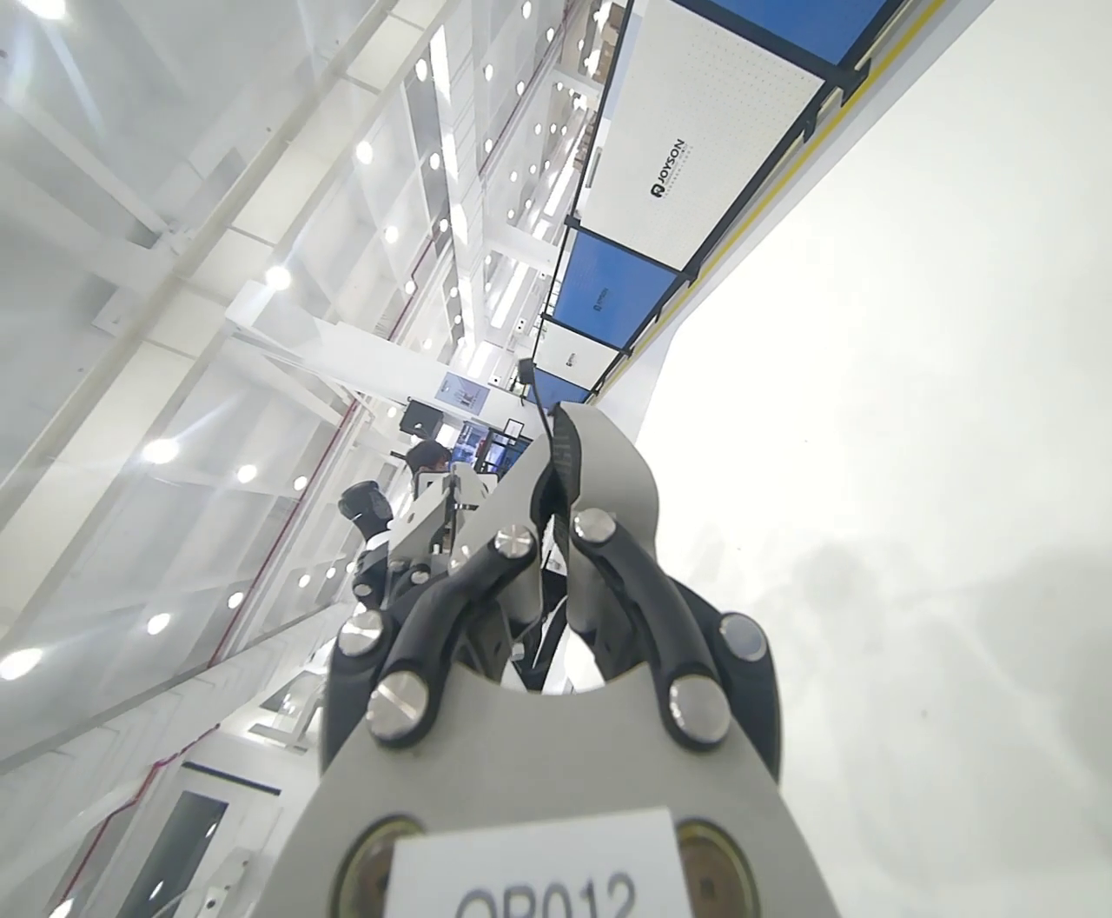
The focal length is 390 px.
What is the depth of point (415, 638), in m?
0.07
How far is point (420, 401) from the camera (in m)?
5.04
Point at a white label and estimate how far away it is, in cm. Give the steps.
Pixel: (615, 865)
Edges: (393, 863), (680, 863)
Size in the image = 680 - 393 = 287 px
Physical size ≈ 3.5 cm
Depth = focal length · physical size / size in the image = 390 · 3.5 / 287 = 4.8 cm
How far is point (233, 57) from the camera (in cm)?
333.5
